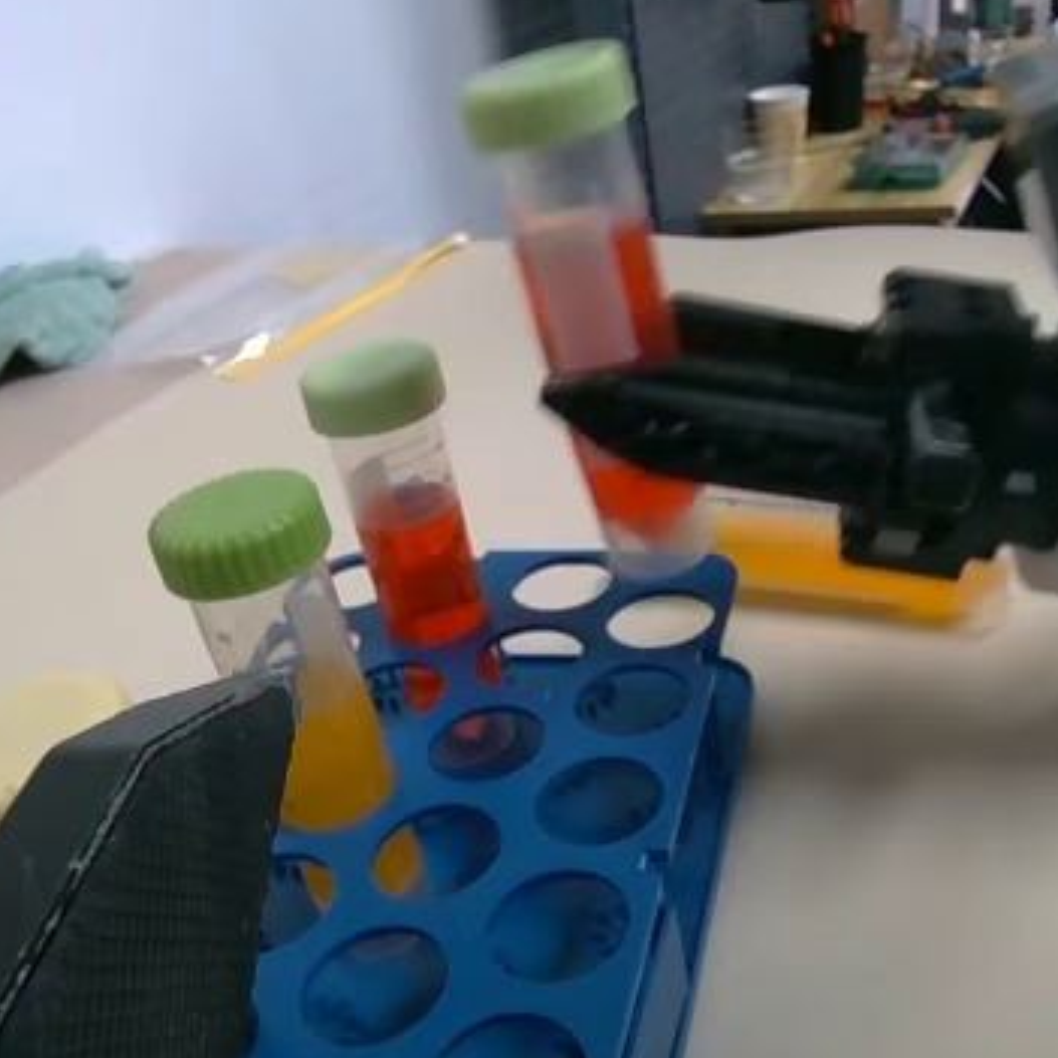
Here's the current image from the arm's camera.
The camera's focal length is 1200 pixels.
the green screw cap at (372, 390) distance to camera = 11.1 in
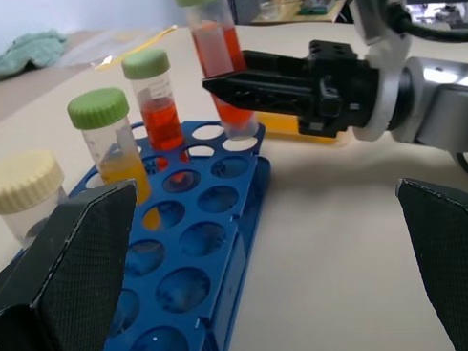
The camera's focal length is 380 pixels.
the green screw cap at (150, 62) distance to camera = 10.7 in
